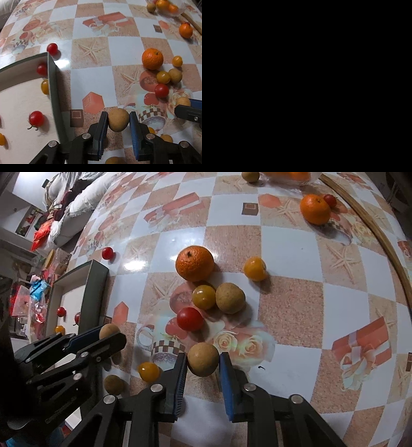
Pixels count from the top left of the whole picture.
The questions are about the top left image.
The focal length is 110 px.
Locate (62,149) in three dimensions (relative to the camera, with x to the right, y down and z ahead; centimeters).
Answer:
(-3.0, 4.9, 6.9)

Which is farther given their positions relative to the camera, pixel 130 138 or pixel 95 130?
pixel 130 138

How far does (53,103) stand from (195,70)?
10.83 inches

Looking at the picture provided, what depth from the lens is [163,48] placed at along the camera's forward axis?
19.4 centimetres

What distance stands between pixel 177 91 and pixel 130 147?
125 mm

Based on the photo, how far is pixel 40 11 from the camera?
9.14 inches

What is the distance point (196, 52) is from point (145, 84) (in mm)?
189

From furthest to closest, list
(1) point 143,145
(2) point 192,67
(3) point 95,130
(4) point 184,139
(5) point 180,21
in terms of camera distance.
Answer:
(5) point 180,21 → (2) point 192,67 → (4) point 184,139 → (3) point 95,130 → (1) point 143,145

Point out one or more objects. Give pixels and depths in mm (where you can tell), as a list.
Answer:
- white box (18, 100)
- brown longan (118, 119): 103 mm

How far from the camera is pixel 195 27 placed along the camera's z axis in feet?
0.76

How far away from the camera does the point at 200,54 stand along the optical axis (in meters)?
0.20

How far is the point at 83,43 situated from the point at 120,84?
98mm

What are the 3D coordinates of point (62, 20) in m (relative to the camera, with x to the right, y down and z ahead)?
(-0.090, -0.135, 0.213)

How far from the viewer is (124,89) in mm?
165

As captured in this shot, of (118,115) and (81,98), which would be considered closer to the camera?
(118,115)

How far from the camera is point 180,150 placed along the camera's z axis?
0.05 metres

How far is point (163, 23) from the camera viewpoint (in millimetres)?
223

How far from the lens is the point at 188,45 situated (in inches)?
8.03
